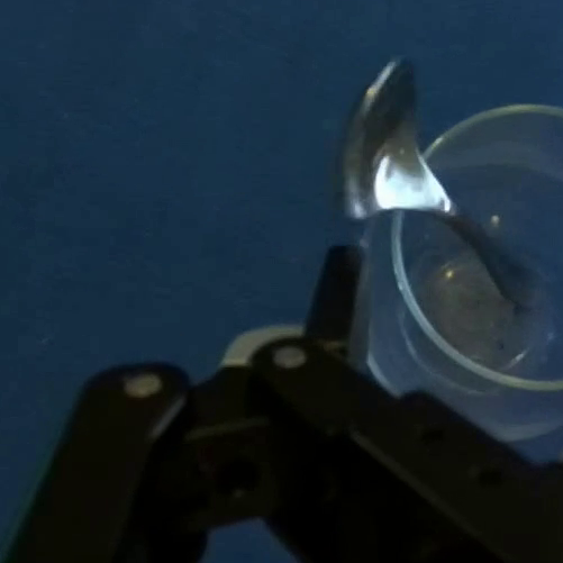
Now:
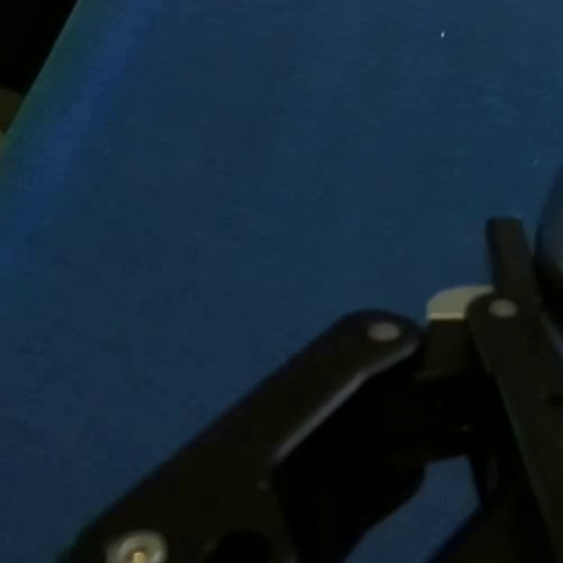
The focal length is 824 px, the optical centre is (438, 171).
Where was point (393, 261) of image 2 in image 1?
[261, 147]
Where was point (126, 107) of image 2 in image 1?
out of view
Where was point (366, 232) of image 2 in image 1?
[236, 118]
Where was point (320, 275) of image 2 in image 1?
[189, 159]
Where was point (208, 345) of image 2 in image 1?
[76, 223]
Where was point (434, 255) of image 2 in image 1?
[301, 143]
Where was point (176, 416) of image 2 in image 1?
[44, 289]
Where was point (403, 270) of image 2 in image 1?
[271, 156]
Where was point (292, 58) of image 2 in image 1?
out of view
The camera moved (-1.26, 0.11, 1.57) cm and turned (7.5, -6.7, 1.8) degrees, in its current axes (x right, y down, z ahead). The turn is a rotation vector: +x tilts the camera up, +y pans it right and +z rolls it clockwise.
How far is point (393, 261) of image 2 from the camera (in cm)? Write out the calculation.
In image 1: (261, 147)
Lens distortion: small
Corrected for the turn = (261, 147) rotated by (-7.5, 6.7, -1.8) degrees = (360, 259)
Shift in x = 360 - 393 = -33 px
Pixels from centre = 360 - 438 = -78 px
Depth = (focal length * move right - pixels from centre * move ahead) / shift = (824 * (-1.26) - (-78) * 1.57) / (-33) = (-1038.24 - (-122.46)) / (-33) = -915.78 / (-33) = 27.8 cm
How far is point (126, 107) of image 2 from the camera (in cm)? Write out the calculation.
In image 1: out of view, so can't triangulate
Depth by eye ~ 29.7 cm
